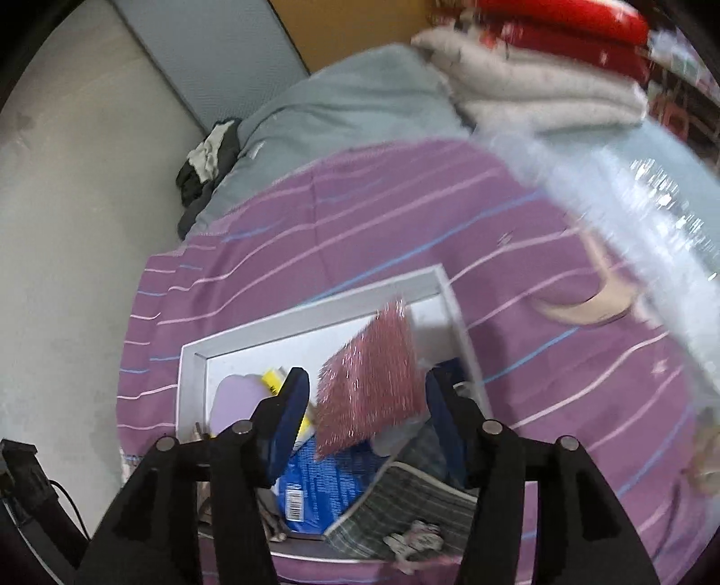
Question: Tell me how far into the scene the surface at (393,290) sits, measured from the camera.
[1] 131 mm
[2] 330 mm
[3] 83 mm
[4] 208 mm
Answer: [4] 208 mm

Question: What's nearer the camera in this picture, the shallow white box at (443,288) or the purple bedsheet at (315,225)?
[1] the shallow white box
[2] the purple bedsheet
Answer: [1] the shallow white box

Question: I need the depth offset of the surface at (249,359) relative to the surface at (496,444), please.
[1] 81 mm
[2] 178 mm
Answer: [2] 178 mm

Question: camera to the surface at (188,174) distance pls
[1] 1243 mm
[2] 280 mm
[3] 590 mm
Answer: [3] 590 mm

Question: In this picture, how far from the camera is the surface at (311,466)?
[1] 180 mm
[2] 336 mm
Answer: [1] 180 mm

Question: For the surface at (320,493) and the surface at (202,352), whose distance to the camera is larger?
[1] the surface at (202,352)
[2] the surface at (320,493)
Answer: [1] the surface at (202,352)

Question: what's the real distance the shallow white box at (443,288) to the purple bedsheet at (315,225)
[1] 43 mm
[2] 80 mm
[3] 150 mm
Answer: [3] 150 mm

